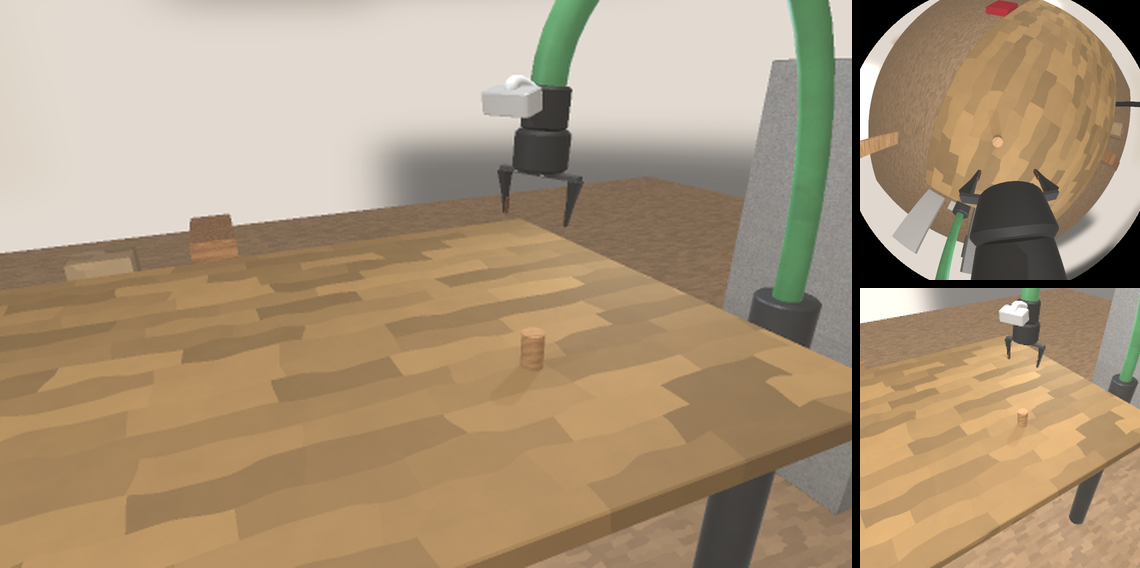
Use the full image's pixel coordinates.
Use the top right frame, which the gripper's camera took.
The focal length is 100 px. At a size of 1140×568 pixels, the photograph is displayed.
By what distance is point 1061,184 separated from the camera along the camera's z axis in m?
0.374

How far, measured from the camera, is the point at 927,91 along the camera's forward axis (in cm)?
109.3

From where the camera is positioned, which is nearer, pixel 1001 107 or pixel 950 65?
pixel 1001 107

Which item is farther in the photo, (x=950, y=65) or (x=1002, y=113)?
(x=950, y=65)

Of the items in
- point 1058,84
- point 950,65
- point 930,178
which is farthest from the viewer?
point 950,65

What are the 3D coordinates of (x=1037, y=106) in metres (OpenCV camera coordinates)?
(0.129, -0.115, 0.302)

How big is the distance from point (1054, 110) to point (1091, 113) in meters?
0.234

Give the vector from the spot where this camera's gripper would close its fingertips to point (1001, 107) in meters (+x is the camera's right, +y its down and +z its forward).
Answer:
(-0.007, -0.152, 0.163)

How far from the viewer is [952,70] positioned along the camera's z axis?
105.0cm

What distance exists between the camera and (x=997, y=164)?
341mm

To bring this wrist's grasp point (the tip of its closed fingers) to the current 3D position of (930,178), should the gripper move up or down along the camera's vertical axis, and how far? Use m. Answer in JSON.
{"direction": "down", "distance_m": 0.136}

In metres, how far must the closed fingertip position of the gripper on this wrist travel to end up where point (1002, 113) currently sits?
0.213

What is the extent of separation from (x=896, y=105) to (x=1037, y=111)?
96.61 inches

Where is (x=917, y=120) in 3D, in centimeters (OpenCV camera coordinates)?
(-134.6, -31.5, 117.8)

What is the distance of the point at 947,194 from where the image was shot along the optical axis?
372 millimetres

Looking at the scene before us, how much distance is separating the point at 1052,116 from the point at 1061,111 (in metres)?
0.048

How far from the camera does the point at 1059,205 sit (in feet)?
1.346

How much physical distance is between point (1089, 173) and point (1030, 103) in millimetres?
530

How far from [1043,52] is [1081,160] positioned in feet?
1.686

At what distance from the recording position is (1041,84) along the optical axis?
286 mm

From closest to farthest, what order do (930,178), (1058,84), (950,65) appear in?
(1058,84)
(930,178)
(950,65)

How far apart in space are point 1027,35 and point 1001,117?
399mm

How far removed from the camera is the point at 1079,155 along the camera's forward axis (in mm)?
346

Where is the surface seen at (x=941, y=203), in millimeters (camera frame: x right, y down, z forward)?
(-1101, 1205, 1338)

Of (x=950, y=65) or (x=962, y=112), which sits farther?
(x=950, y=65)

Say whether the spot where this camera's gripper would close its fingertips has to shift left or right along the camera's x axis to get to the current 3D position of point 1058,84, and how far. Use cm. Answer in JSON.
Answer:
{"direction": "right", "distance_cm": 21.3}

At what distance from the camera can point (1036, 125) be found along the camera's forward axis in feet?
1.035
